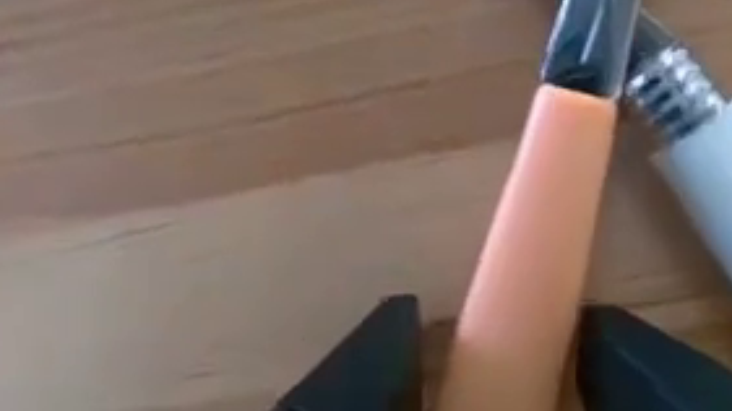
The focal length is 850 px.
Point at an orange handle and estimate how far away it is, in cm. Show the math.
Position in the image: (496, 407)
Edge pixels: (450, 364), (557, 386)
Apparent size = √((557 - 450)² + (386 - 364)²) = 109 px
True size ≈ 1.4 cm
Depth = focal length · true size / apparent size = 850 · 1.4 / 109 = 10.9 cm
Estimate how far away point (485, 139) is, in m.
0.11
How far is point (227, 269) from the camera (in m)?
0.11
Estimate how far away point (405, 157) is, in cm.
11.2
